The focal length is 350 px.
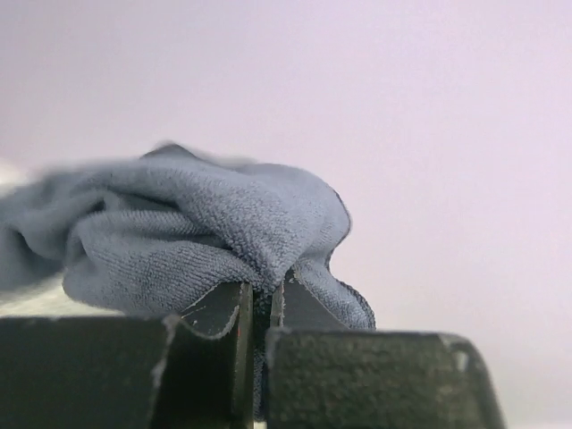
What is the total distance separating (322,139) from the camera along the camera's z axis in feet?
1.088

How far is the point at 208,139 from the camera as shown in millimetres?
347

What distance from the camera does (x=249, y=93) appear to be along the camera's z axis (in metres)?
0.309

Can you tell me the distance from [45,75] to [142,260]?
0.301 m

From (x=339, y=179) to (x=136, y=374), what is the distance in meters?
0.340

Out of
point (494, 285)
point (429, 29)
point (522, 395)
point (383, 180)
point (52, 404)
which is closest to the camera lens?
point (52, 404)

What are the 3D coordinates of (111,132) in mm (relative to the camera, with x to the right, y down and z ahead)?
(-177, -86, 354)

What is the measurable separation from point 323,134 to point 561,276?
34.5 cm

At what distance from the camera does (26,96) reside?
336mm

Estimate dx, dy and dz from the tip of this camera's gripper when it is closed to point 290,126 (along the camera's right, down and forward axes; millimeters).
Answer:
(11, -102, 178)

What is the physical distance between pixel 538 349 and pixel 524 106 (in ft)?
1.465

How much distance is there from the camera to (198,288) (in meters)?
0.109

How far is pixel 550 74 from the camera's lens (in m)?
0.278

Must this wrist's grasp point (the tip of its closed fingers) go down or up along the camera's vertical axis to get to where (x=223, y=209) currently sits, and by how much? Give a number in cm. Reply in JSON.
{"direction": "up", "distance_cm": 2.0}

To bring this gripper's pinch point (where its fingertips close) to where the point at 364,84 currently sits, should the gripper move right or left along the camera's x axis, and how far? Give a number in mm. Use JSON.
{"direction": "right", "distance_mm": 73}

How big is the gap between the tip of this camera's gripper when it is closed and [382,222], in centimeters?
27.0

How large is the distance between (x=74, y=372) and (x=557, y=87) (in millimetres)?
369

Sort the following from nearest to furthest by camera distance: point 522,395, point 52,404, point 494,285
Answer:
point 52,404 → point 494,285 → point 522,395

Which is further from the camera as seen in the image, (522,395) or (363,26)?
(522,395)

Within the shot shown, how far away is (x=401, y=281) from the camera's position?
468mm

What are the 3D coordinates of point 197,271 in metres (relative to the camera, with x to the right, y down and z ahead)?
(-0.027, 0.017, 0.110)

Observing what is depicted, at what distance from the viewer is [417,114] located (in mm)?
306

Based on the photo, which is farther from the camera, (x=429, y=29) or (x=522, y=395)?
(x=522, y=395)

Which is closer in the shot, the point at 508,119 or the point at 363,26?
the point at 363,26

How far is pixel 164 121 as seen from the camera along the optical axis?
336mm

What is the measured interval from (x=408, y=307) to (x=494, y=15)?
1.250 ft

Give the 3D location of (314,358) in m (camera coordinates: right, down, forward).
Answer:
(0.003, 0.013, 0.031)
